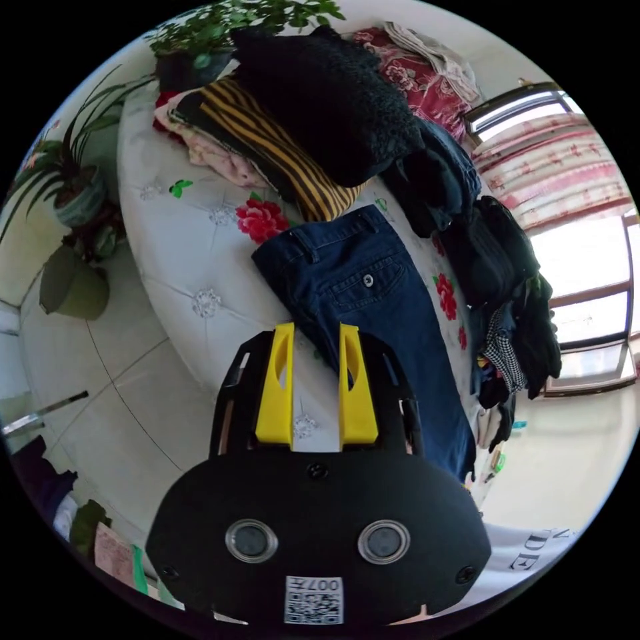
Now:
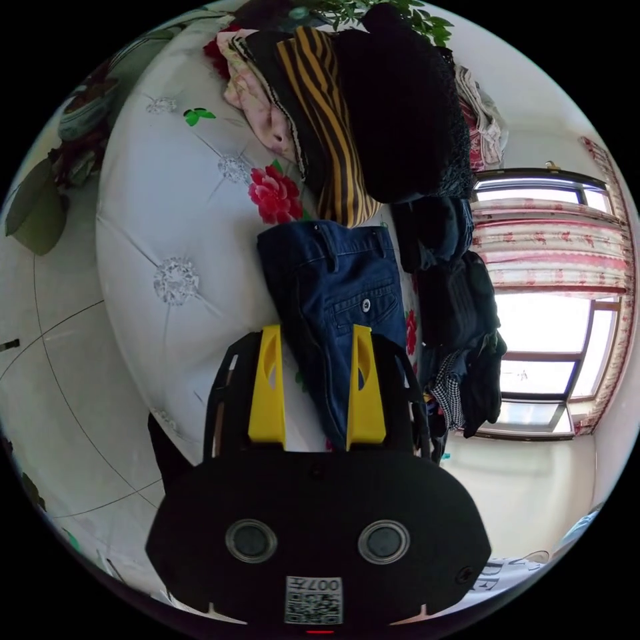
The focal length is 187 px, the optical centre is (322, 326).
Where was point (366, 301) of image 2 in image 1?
[367, 277]
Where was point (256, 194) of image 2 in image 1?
[244, 226]
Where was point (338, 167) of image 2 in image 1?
[294, 179]
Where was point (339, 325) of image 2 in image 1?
[340, 303]
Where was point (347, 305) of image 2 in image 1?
[346, 285]
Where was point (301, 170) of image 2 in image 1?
[275, 191]
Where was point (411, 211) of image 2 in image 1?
[405, 178]
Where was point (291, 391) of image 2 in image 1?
[311, 366]
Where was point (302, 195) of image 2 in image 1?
[284, 210]
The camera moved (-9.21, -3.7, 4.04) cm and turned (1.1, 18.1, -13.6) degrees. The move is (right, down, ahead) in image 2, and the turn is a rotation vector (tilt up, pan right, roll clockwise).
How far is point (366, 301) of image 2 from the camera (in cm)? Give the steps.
Same point in image 1: (367, 277)
Lens distortion: small
Without the rotation = (367, 277) rotated by (-1.1, -18.1, 13.6) degrees = (317, 287)
Parallax in x = 317 − 366 = -49 px
Pixels from centre = 317 − 322 = -5 px
Depth = (focal length × move right − pixels from centre × move ahead) / parallax = (187 × (-9.21) − (-5) × 4.04) / (-49) = (-1722.27 − (-20.2)) / (-49) = -1702.07 / (-49) = 34.7 cm
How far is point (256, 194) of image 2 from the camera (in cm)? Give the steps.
Same point in image 1: (244, 226)
Lens distortion: too large to triangulate
Depth ≈ 21.2 cm
